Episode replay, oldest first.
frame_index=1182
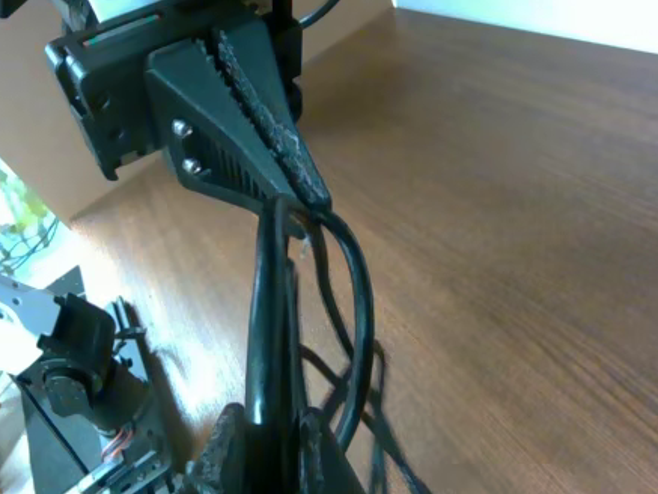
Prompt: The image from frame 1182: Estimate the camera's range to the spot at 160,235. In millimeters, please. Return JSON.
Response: {"value_mm": 769}

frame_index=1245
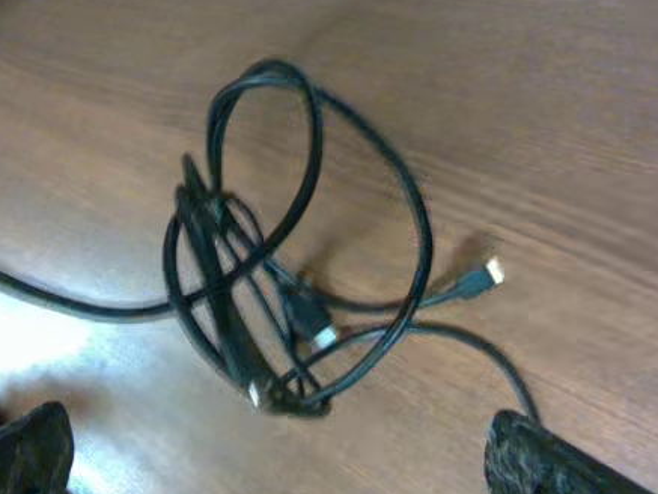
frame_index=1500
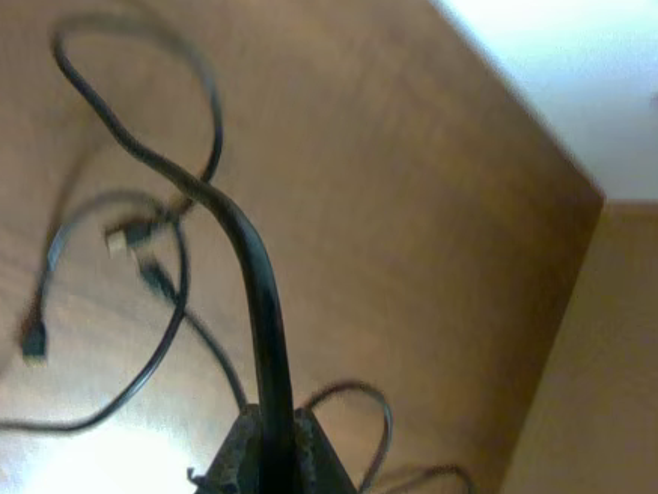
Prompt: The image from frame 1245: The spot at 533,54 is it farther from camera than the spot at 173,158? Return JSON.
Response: {"value": false}

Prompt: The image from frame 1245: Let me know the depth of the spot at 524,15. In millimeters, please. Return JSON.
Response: {"value_mm": 357}

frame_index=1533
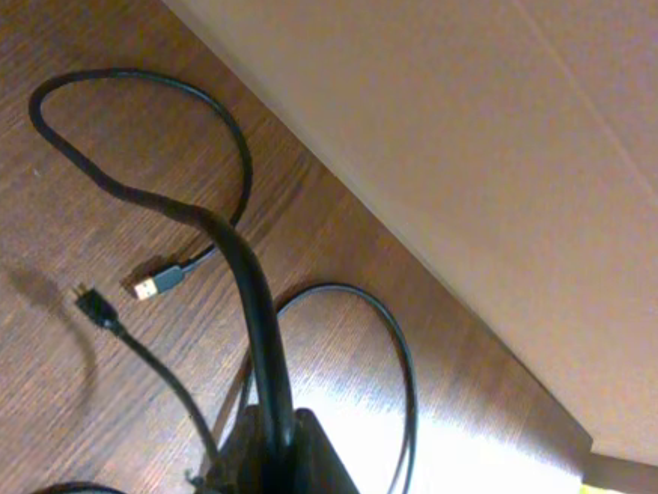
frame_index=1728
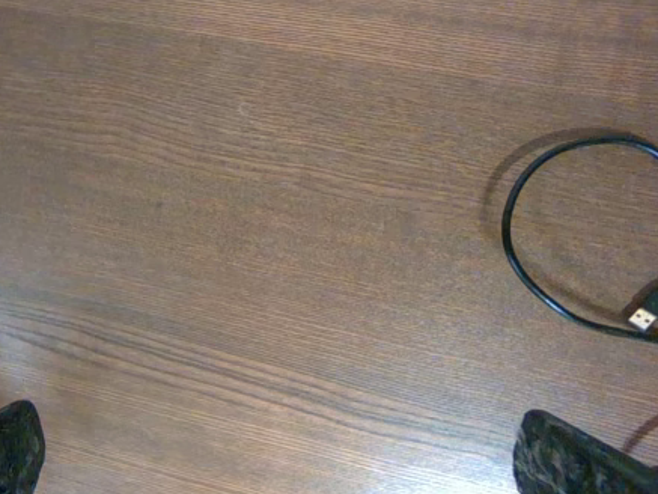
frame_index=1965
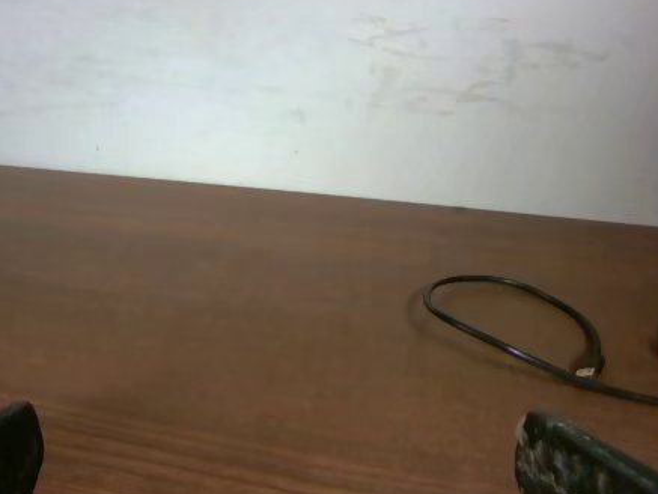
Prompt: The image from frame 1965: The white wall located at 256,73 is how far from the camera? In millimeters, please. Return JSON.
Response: {"value_mm": 569}

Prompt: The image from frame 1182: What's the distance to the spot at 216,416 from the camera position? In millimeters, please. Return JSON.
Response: {"value_mm": 499}

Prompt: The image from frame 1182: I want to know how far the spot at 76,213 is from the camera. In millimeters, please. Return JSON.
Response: {"value_mm": 916}

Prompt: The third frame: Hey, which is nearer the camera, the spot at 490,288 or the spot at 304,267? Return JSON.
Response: {"value": "spot at 304,267"}

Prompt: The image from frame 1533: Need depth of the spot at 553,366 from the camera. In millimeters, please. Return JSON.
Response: {"value_mm": 444}

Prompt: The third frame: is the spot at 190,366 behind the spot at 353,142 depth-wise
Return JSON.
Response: {"value": false}

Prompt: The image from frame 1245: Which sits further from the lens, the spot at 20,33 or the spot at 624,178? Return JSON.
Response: {"value": "spot at 20,33"}

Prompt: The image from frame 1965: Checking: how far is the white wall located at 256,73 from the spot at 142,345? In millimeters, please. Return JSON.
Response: {"value_mm": 355}

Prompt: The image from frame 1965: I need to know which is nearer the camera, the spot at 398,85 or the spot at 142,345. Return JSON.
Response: {"value": "spot at 142,345"}

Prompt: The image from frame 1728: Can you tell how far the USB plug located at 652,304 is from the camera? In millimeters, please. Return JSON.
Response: {"value_mm": 365}

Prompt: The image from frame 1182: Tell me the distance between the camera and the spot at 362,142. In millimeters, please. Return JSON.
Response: {"value_mm": 754}

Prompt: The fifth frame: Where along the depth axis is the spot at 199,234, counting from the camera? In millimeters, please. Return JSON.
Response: {"value_mm": 375}

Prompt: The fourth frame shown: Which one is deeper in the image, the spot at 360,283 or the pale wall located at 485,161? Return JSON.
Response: {"value": "spot at 360,283"}

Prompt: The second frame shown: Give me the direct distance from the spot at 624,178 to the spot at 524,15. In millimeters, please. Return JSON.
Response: {"value_mm": 136}

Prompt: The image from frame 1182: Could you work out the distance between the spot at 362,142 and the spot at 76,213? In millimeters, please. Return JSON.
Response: {"value_mm": 576}

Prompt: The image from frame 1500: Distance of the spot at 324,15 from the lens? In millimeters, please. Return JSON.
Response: {"value_mm": 446}

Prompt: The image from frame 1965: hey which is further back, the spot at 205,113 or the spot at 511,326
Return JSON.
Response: {"value": "spot at 205,113"}

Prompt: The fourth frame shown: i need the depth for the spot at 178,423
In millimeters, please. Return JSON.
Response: {"value_mm": 300}

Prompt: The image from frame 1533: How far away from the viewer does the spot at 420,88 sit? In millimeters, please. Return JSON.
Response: {"value_mm": 297}

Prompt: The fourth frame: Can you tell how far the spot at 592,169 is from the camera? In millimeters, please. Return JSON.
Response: {"value_mm": 281}

